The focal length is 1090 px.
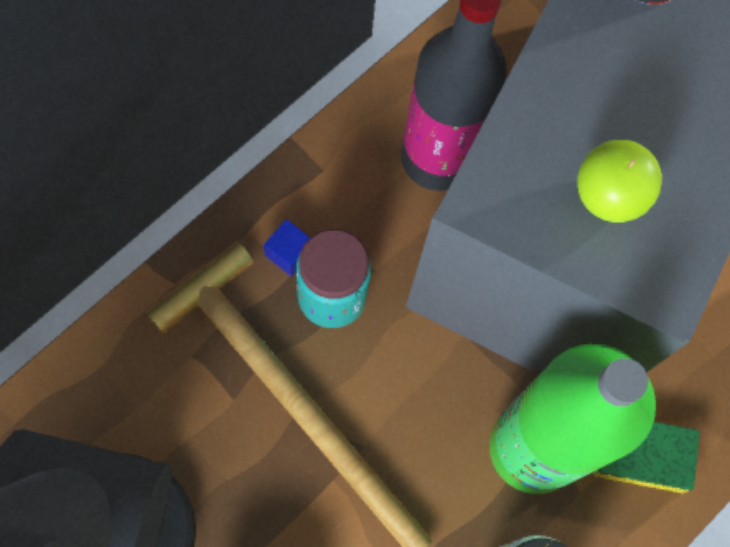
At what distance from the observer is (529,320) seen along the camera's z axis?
922 mm

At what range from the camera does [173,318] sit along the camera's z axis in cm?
102.6

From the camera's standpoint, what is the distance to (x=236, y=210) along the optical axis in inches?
42.65

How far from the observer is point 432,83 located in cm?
91.6

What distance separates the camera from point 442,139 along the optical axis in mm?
983

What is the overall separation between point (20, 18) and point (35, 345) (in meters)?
0.710

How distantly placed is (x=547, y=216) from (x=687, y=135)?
0.432ft

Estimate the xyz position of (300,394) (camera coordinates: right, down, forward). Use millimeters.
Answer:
(-60, 112, 1007)

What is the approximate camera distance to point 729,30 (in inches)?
34.71

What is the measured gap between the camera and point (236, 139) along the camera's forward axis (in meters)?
1.749

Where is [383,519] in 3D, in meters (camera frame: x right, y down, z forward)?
(0.016, 0.223, 0.980)

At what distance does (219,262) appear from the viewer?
1.039 metres

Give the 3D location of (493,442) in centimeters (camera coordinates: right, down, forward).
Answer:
(11.8, 15.6, 100.0)

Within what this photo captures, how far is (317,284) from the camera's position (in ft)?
3.113
